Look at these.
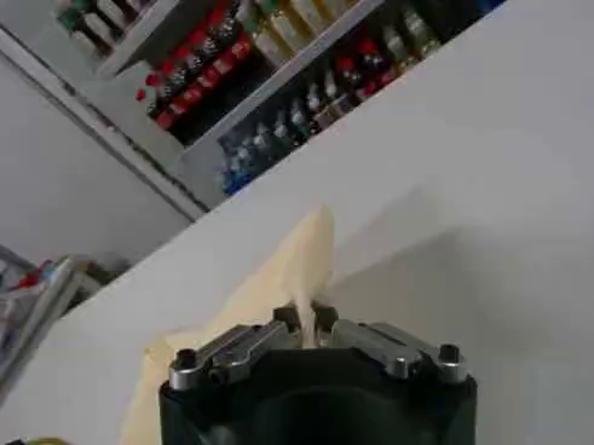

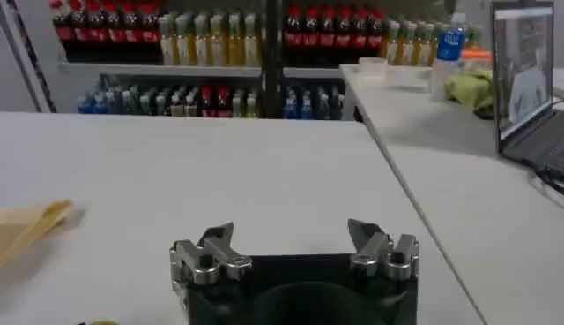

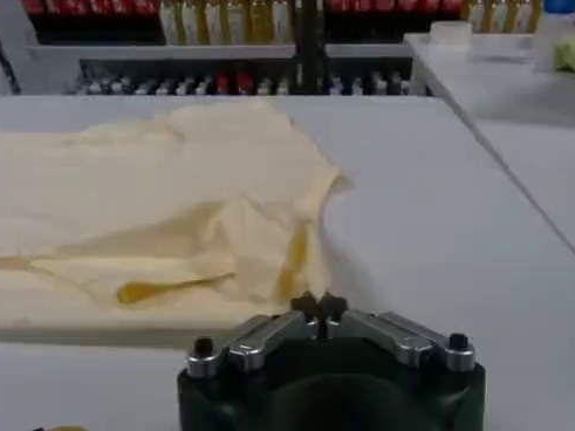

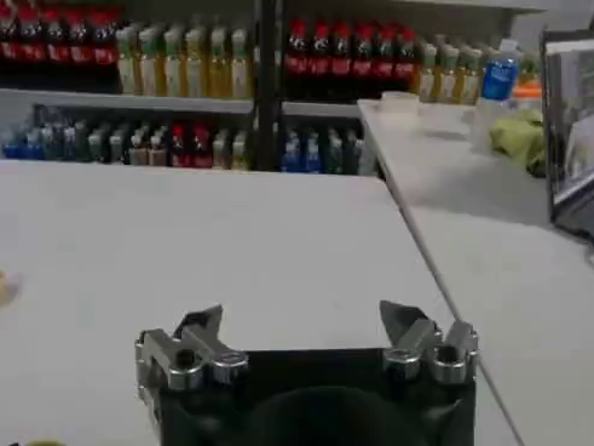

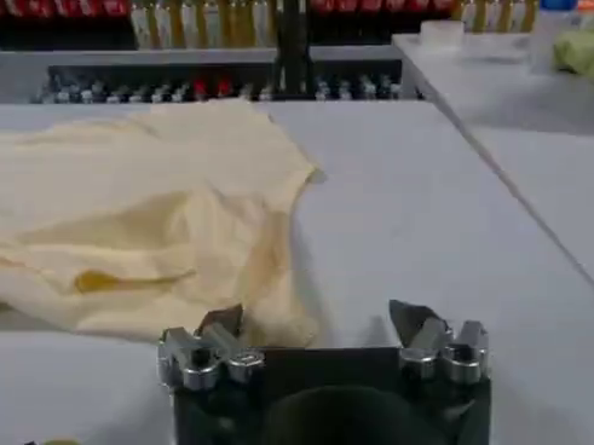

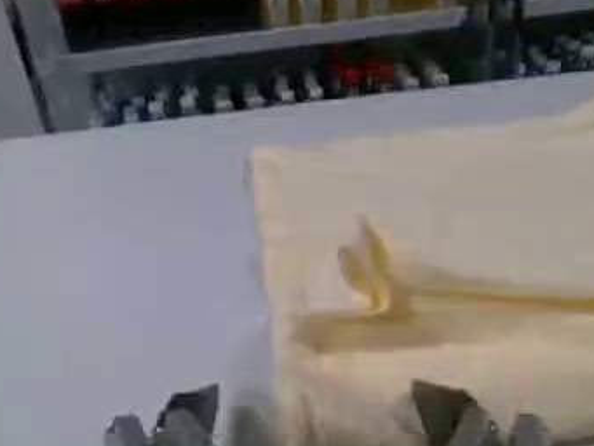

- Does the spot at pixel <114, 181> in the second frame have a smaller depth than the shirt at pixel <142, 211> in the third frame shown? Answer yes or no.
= No.
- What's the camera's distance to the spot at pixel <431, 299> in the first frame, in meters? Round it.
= 0.24
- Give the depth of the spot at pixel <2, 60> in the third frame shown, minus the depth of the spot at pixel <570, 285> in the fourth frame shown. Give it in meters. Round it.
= 0.82
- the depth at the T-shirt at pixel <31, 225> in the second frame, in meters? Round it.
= 0.33
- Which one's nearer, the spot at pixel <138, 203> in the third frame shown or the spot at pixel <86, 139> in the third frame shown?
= spot at pixel <138, 203> in the third frame shown
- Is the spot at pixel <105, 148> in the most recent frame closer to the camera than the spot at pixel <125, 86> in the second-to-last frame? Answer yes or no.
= Yes.
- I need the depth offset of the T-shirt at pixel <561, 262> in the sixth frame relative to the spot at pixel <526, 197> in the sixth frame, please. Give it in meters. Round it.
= -0.07
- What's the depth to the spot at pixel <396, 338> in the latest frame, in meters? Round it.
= 0.26
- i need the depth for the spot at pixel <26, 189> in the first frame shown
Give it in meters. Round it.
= 2.35
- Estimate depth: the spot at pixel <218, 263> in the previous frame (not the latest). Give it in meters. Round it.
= 0.26
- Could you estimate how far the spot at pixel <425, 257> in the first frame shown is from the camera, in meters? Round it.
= 0.26
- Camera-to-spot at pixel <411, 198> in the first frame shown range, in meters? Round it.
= 0.31
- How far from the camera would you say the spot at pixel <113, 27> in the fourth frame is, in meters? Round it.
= 1.26
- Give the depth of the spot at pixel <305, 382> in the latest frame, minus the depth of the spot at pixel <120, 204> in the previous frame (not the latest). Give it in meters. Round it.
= -0.11
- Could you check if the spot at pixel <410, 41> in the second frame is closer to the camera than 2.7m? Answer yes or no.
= Yes.
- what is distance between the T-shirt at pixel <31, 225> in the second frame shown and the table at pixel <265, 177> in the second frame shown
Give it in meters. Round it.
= 0.28
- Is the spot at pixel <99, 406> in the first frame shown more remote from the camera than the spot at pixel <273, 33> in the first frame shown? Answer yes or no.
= No.
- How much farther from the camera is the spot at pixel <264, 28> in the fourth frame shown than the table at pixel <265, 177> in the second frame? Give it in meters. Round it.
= 0.70
